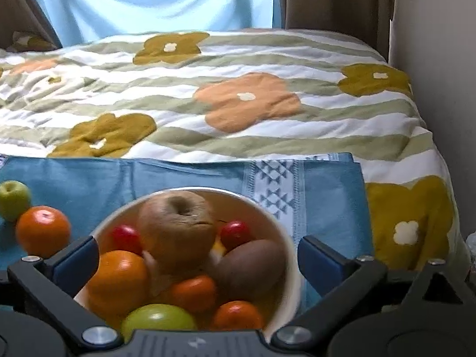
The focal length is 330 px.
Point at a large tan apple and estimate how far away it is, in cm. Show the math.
Position in the image: (175, 221)
Opposite edges: (156, 194), (200, 264)
Size in pixels = √((200 − 156)² + (264 − 194)²) = 83 px
Physical size ≈ 7.3 cm
Distance = focal length × physical size ÷ size in pixels = 330 × 7.3 ÷ 83 = 29.0 cm
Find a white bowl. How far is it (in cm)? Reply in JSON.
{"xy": [229, 205], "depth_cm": 32.8}
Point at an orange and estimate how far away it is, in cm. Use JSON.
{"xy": [41, 228], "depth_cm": 31.1}
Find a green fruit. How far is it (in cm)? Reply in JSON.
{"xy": [158, 318], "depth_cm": 21.7}
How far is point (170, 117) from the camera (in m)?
0.847
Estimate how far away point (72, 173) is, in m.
0.442
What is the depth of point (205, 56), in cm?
108.6
